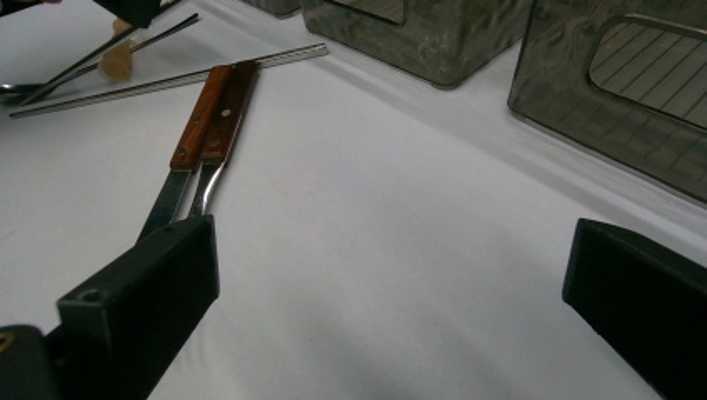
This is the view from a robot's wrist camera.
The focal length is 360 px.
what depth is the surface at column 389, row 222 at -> Its depth is about 16.5 cm.
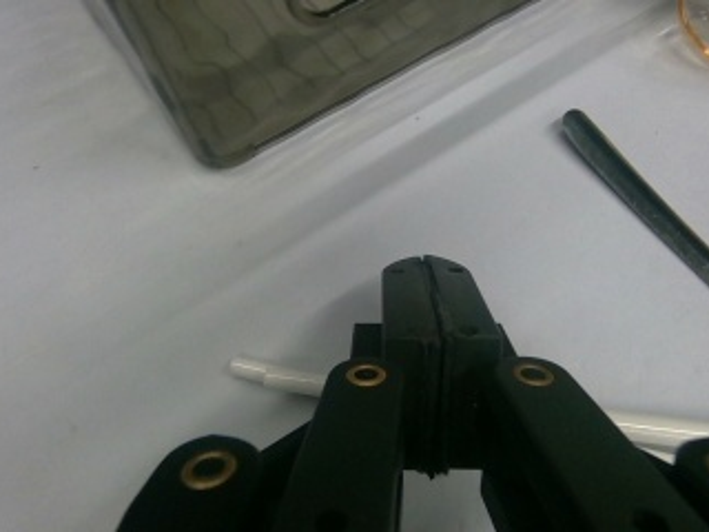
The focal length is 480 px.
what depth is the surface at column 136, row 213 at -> Its depth is about 13.5 cm.
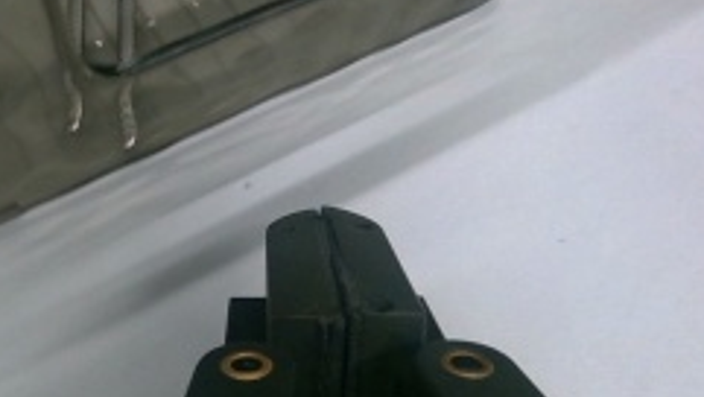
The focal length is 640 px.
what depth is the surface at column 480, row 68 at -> Its depth is about 16.9 cm.
